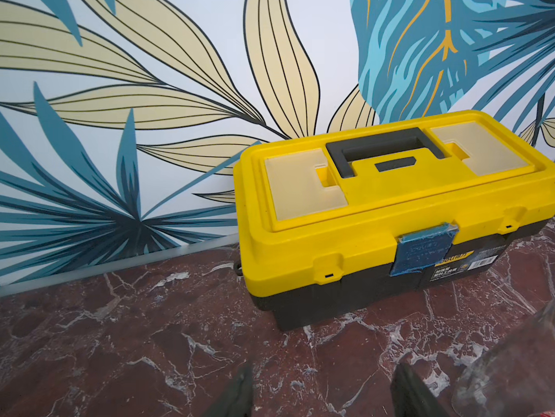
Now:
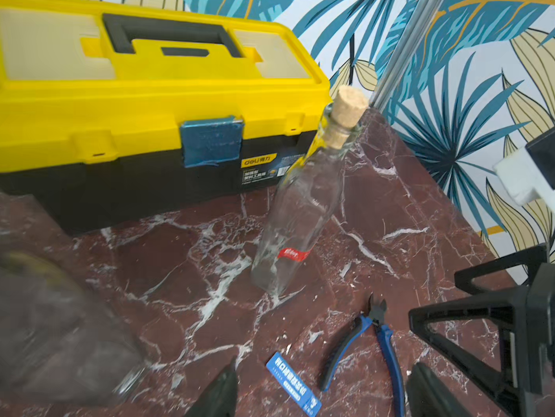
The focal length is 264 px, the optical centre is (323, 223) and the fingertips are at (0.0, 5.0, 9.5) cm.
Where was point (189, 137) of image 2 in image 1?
[404, 251]
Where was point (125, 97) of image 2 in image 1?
[359, 223]
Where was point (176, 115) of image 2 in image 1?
[393, 230]
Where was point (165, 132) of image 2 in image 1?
[385, 249]
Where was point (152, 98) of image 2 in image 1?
[378, 220]
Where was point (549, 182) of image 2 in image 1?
out of view
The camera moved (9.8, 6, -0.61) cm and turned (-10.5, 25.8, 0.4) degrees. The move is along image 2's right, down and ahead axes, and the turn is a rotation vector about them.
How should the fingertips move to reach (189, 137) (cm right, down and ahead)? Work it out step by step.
Same point in image 1: (404, 251)
Lens distortion: small
With the camera's turn undone = (404, 251) rotated by (10.5, -25.8, -0.4) degrees = (282, 201)
Disparity in x = 282 − 189 = 93 px
Pixels from centre = 282 − 323 = -41 px
Depth = (focal length × move right − pixels from centre × move ahead) / disparity = (264 × 9.8 − (-41) × (-0.61)) / 93 = (2587.2 − 25.01) / 93 = 2562.19 / 93 = 27.6 cm
Right of the camera ≈ -14.1 cm
Down from the camera ≈ -8.4 cm
From the fingertips = (right, down, depth) − fingertips = (-14.1, -8.4, 27.6) − (0.0, 5.0, 9.5) = (-14.1, -13.4, 18.1) cm
Between the fingers? no
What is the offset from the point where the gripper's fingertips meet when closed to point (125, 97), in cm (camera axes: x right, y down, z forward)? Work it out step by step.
Same point in image 1: (359, 223)
Lens distortion: small
With the camera's turn undone = (359, 223) rotated by (10.5, -25.8, -0.4) degrees = (236, 172)
Disparity in x = 236 − 125 = 111 px
Pixels from centre = 236 − 323 = -87 px
Depth = (focal length × move right − pixels from centre × move ahead) / disparity = (264 × 9.8 − (-87) × (-0.61)) / 111 = (2587.2 − 53.07) / 111 = 2534.13 / 111 = 22.8 cm
Right of the camera ≈ -17.1 cm
Down from the camera ≈ -10.3 cm
From the fingertips = (right, down, depth) − fingertips = (-17.1, -10.3, 22.8) − (0.0, 5.0, 9.5) = (-17.1, -15.3, 13.3) cm
Between the fingers? no
